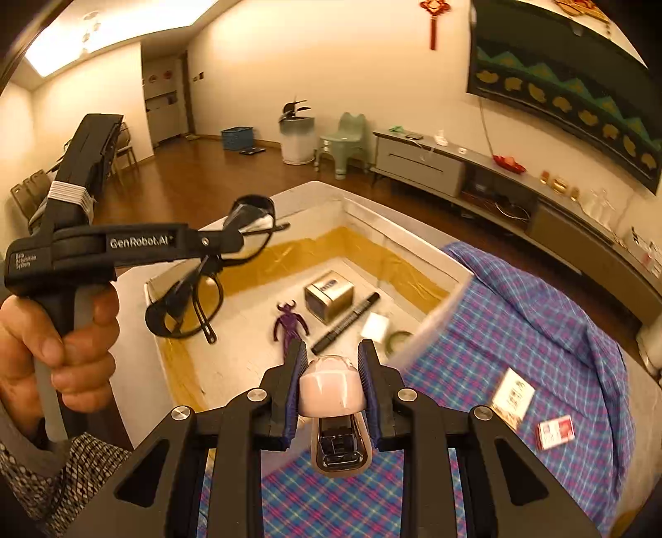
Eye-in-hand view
To get the white card located at 513,397 sliding toward the purple figurine, which side of it do I hit, right or left, camera view?
(A) right
(B) left
(A)
If the camera moved only as far as the pink stapler is away, would it still fall short of the purple figurine?
(A) no
(B) yes
(B)
Which vertical rule-of-thirds line is the blue plaid cloth located at 516,314 farther from: left or right?
(A) left
(B) right
(A)
In this photo, which way should my eyes move to go from the white card located at 513,397 to the pink stapler, right or left?
(A) left
(B) right
(A)
